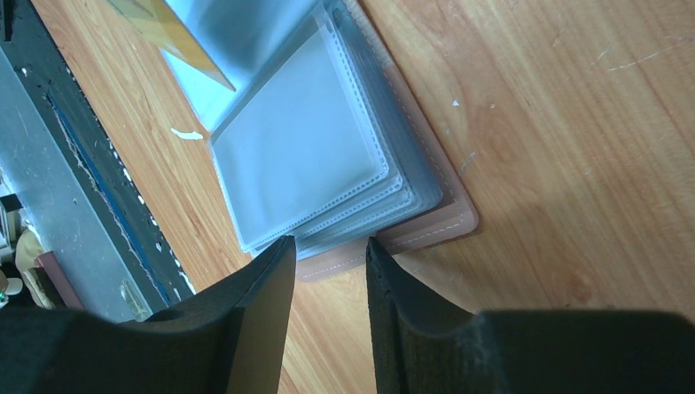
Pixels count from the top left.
> is pixel (631,11) closer than 50 mm to the camera
no
> Estimate how far pixel (631,11) lies from pixel (683,137) in the physical scene.
29 mm
> how much further back is pixel (64,184) compared to pixel (492,185)
308 mm
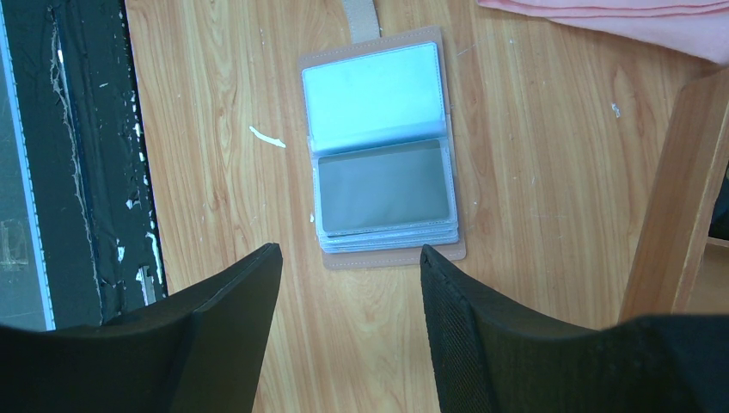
> is pixel (398,52) closer than 160 mm to the camera
no
> Estimate how far pixel (209,255) lies from pixel (49,37) in the physical scene.
240 mm
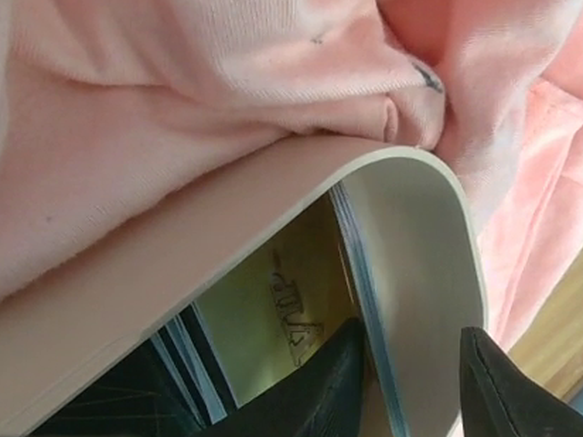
> is pixel (511,72) closer than 330 mm to the camera
yes
> Estimate how far pixel (55,77) lies from pixel (212,180) in the physical scene.
33 mm
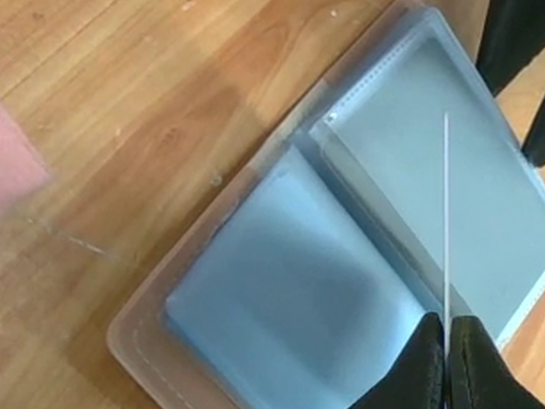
> is pixel (472,49) closer than 120 mm to the camera
no
> Estimate how far pixel (189,158) lies from pixel (470,404) in the physical scene.
124 mm
